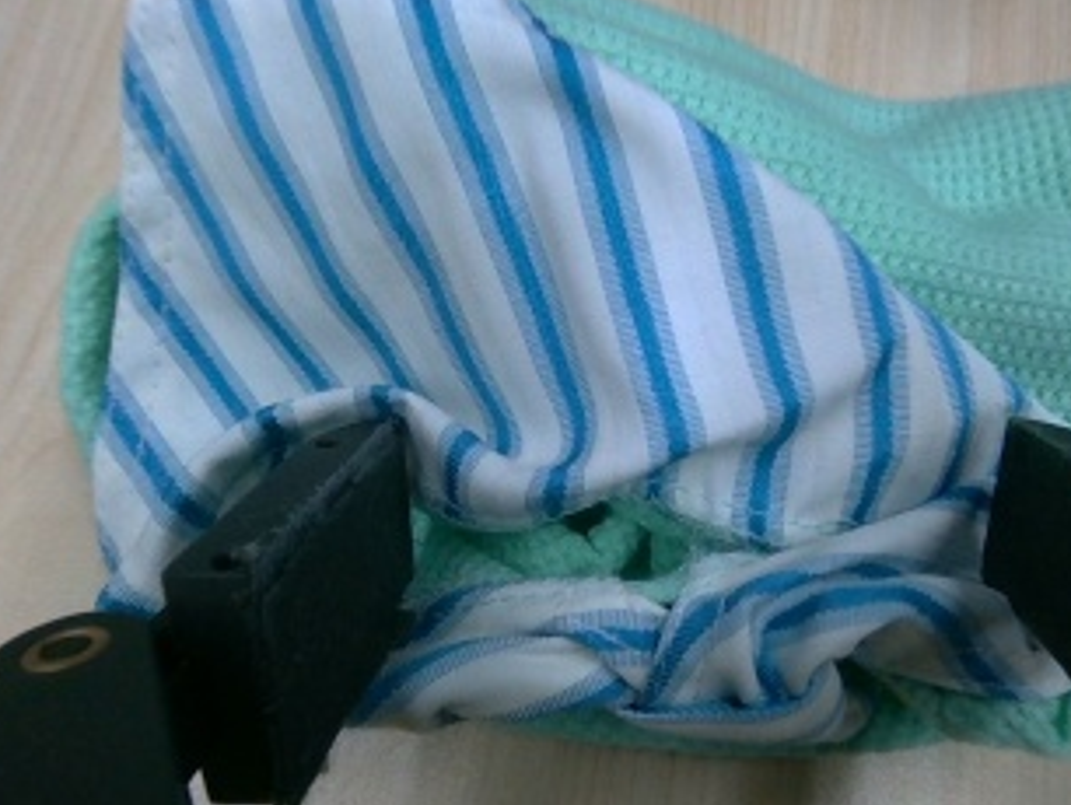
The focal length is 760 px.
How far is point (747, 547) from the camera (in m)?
0.093
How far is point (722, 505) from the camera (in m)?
0.092
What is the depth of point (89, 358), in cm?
11.5
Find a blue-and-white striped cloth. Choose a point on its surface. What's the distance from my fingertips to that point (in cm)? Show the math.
Where the fingertips would meet: pixel (698, 463), depth ≈ 11.4 cm
Blue-and-white striped cloth: pixel (449, 239), depth ≈ 9.1 cm
Forward = object depth - fingertip depth = 9.1 - 11.4 = -2.3 cm
Right of the fingertips ≈ -3.2 cm
Down from the fingertips ≈ -2.8 cm
Straight-line distance = sqrt(forward^2 + right^2 + down^2) = sqrt((-2.3)^2 + (-3.2)^2 + (-2.8)^2) = 4.8 cm
